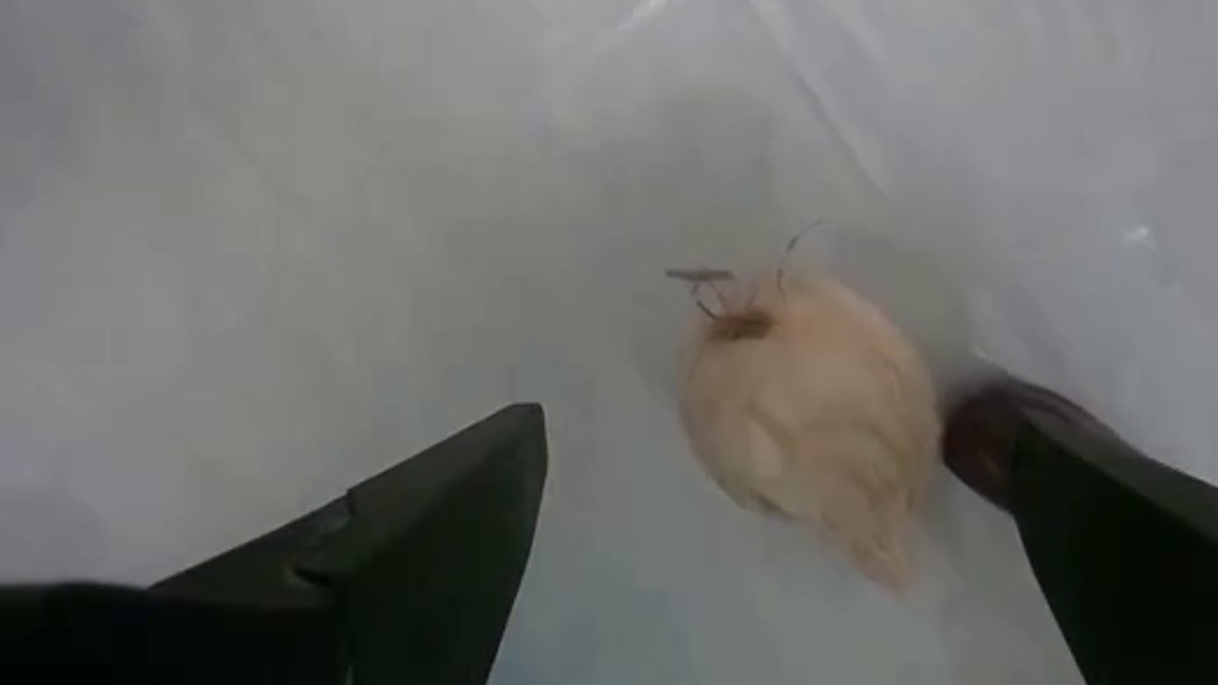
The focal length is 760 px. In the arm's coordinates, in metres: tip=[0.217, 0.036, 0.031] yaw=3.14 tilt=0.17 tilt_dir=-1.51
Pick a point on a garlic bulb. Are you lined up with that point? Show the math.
Garlic bulb: pixel (807, 412)
Going straight down, the gripper lands at: (783, 427)
Offset right in the image ≈ 0.004 m
Offset up in the image ≈ 0.002 m
Image right, in the arm's axes = (cos(yaw), sin(yaw)) = (cos(3.14), sin(3.14)) = (-1.000, 0.002)
Image up, in the arm's axes = (-sin(yaw), cos(yaw)) = (-0.002, -1.000)
Move = offset right × image right + offset up × image up = 0.004 × (-1.000, 0.002) + 0.002 × (-0.002, -1.000) = (-0.004, -0.002) m
New position = tip + move = (0.217, 0.036) + (-0.004, -0.002) = (0.213, 0.034) m
Length of the move = √((-0.004)² + (-0.002)²) = 0.004 m
Lined up (within 0.02 m)? 0.004 < 0.02, so yes
